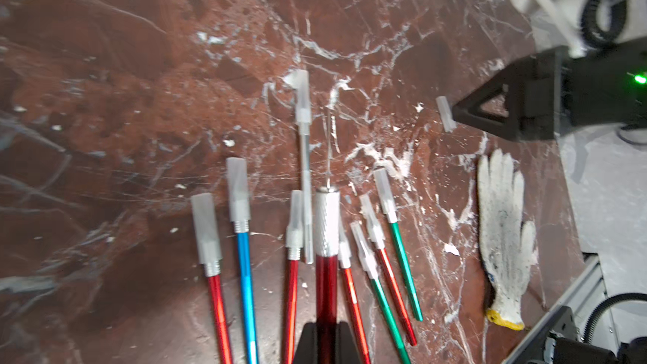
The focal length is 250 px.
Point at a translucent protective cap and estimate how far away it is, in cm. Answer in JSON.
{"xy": [381, 173], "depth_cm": 23.4}
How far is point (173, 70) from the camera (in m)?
0.166
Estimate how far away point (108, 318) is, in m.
0.136
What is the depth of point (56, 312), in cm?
12.6
